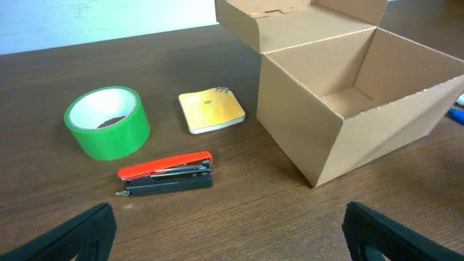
how much to nudge the hand left or right for the tape roll
I need it in centimeters. Answer in a sentence.
For the fingers to line up with the tape roll, the hand should shift 14.1 cm left.
fingertips to the tape roll, forward component along the gripper's axis only? I need it in centimeters. Answer in a sentence.
The forward offset of the tape roll from the gripper's fingertips along the gripper's pointing direction is 16.6 cm.
In this picture, how far from the camera is the box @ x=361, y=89? I need it in centimeters. Answer in a sentence.
The distance between the lens and the box is 38.5 cm.
